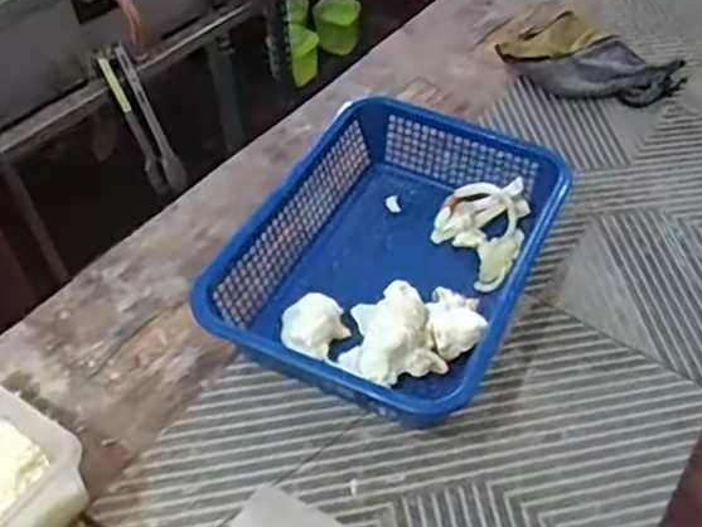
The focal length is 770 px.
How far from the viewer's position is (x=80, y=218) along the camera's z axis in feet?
5.239

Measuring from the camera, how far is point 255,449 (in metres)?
0.687

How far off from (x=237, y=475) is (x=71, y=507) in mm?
123

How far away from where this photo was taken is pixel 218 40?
1.599 meters

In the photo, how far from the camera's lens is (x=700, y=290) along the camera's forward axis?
780 mm

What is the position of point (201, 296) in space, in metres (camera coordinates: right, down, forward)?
(-0.123, 0.028, 0.680)

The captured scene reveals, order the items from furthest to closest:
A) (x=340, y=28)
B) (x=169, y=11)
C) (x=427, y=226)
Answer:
(x=340, y=28) → (x=169, y=11) → (x=427, y=226)

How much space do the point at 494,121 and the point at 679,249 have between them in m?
0.280

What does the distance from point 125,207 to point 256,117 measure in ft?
1.074

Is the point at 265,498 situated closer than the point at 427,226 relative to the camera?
Yes

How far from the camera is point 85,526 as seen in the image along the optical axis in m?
0.655

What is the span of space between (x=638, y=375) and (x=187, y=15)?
1.257 meters

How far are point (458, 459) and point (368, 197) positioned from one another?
31.6 centimetres

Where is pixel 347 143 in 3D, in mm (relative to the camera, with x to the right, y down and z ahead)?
(-2, -132, 852)

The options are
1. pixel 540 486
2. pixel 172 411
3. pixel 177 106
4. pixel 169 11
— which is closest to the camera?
pixel 540 486

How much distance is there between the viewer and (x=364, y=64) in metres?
1.014

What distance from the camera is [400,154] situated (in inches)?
34.15

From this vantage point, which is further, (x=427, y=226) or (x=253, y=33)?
(x=253, y=33)

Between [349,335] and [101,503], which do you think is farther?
[349,335]

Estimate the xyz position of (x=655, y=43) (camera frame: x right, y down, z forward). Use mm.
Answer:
(444, -322, 1063)

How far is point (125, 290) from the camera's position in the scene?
805mm

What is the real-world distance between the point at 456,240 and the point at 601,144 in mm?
254

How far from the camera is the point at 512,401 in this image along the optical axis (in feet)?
2.301
